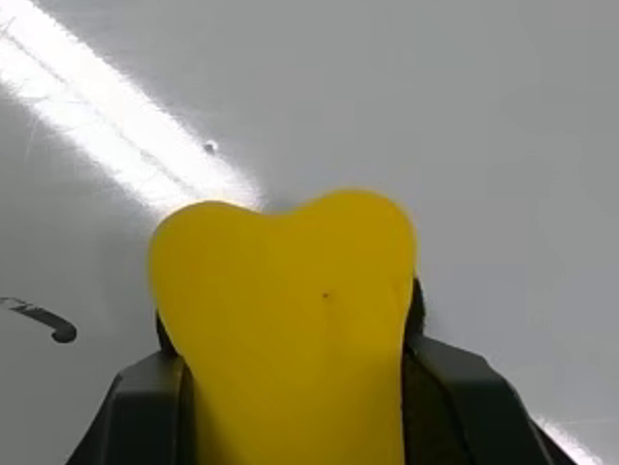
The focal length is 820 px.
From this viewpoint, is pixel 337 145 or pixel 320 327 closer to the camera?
pixel 320 327

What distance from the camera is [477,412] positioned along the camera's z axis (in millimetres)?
78

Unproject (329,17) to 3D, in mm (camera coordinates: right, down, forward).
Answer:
(3, -31, 123)

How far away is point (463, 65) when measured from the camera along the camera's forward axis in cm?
12.2

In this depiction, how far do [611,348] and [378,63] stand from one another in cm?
5.1

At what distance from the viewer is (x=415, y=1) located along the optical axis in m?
0.124

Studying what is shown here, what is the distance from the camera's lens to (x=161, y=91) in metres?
0.120

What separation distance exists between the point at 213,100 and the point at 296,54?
0.54 inches

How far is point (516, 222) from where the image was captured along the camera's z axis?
116 mm

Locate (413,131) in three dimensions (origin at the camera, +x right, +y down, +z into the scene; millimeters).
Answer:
(14, -14, 119)

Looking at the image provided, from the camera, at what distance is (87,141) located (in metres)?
0.118

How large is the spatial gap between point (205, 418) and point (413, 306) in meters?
0.028

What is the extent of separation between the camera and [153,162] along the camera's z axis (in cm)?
11.8

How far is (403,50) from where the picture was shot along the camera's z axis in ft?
0.401

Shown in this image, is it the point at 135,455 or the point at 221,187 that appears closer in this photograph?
the point at 135,455

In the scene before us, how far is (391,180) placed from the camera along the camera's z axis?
118 millimetres

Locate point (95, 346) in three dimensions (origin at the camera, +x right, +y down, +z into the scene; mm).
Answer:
(-30, 16, 112)

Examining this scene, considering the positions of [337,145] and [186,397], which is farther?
[337,145]

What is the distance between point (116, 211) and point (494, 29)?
60mm

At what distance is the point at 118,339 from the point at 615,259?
6.9cm
